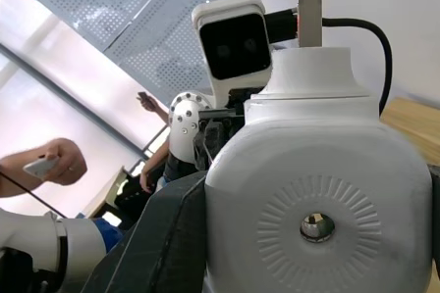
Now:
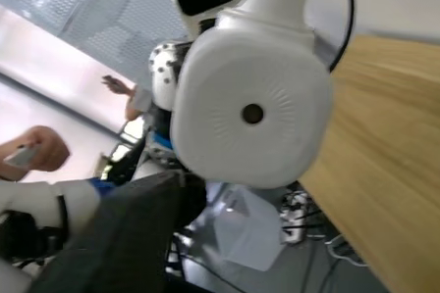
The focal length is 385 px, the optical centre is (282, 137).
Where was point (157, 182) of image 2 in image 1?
on the gripper
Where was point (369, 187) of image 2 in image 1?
hidden
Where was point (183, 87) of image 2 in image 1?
moved
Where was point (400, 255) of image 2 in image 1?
out of view
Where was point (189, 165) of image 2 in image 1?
moved
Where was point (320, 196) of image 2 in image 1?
hidden
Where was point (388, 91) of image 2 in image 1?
hidden
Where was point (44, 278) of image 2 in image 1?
on the gripper
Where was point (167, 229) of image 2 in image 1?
on the gripper
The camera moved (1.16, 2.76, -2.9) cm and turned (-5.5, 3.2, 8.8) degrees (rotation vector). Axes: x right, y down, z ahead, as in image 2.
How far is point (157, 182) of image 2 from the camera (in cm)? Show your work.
Match in image 1: it moves with the camera, so can't triangulate
Depth by eye ≈ 9.2 cm
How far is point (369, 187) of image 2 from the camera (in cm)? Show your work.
Match in image 1: hidden, so can't triangulate
Depth by eye ≈ 48.5 cm
